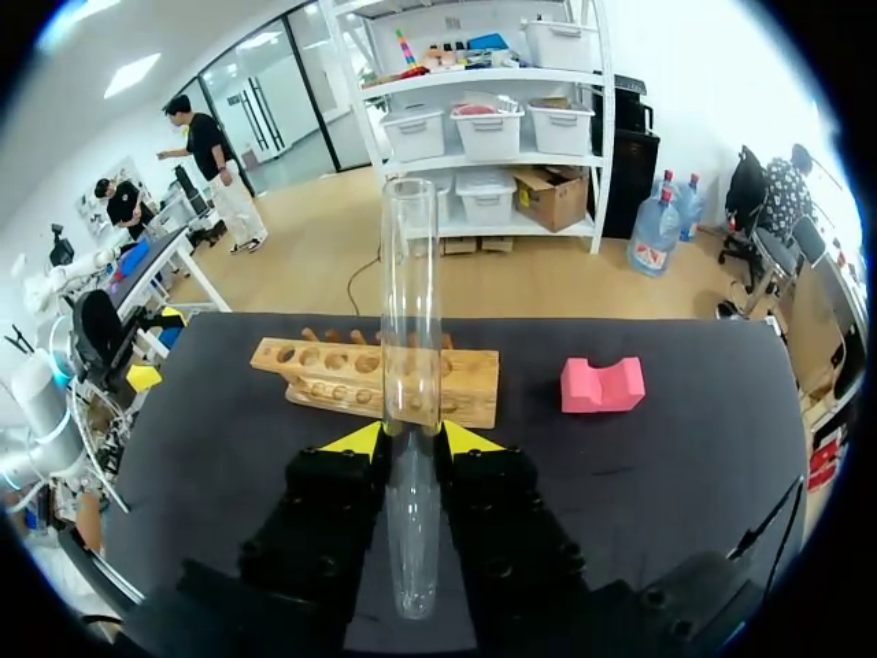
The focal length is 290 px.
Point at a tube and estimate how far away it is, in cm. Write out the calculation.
Position in the image: (409, 229)
Opposite edges: (384, 398), (440, 398)
Apparent size = 440 - 384 = 56 px
True size: about 2.2 cm
Depth = focal length * true size / apparent size = 290 * 2.2 / 56 = 11.4 cm
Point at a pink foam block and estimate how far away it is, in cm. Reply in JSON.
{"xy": [617, 387], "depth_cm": 22.5}
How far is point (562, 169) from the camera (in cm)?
124.2
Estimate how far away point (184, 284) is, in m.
2.45
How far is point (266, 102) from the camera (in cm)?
255.9
